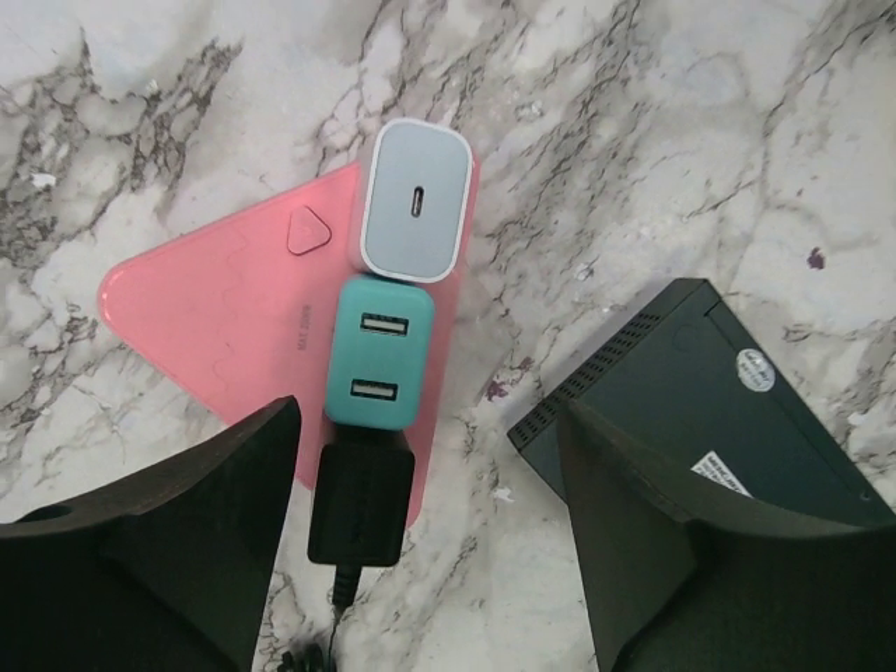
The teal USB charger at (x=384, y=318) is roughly 0.025 meters across.
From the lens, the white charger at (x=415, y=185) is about 0.148 meters away.
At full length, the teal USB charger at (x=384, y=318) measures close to 0.040 meters.
